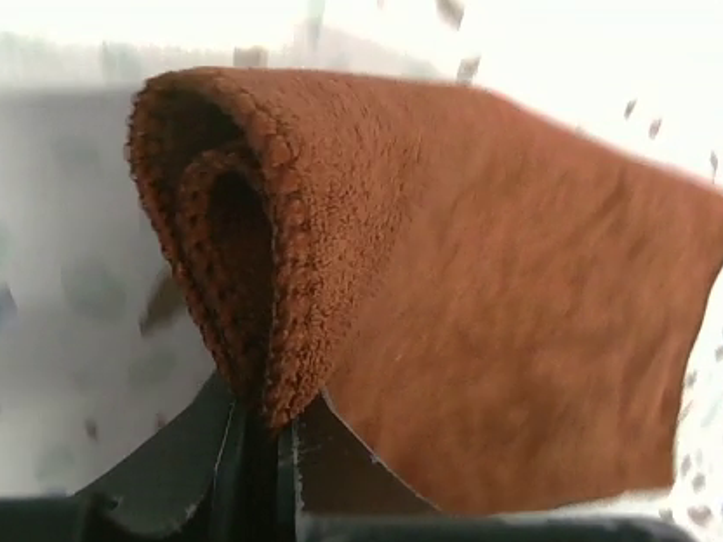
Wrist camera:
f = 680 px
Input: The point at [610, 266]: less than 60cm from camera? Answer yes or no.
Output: Yes
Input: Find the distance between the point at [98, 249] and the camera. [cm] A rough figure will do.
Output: 17
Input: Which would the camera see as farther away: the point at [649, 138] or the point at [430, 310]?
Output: point at [649, 138]
